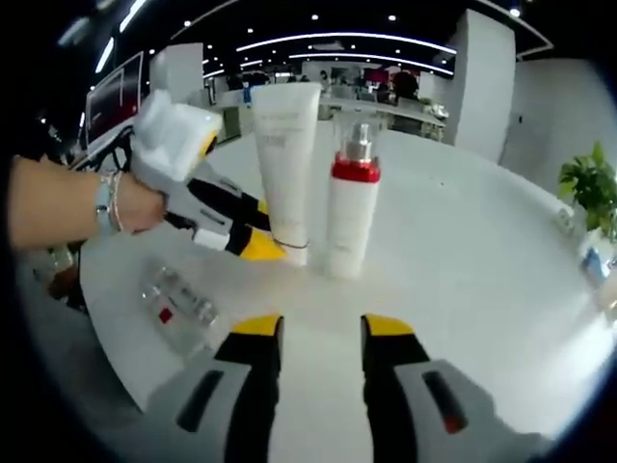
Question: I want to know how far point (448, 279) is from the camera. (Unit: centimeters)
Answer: The z-distance from the camera to point (448, 279) is 21.4 centimeters.

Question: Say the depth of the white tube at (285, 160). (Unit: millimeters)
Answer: The range from the camera to the white tube at (285, 160) is 153 millimeters.

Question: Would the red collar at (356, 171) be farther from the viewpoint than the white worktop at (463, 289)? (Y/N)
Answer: N

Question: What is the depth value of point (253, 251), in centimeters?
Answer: The range from the camera to point (253, 251) is 18.2 centimeters.

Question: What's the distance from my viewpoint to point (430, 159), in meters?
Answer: The range from the camera to point (430, 159) is 0.568 meters.

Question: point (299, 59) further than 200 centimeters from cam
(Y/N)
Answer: Y

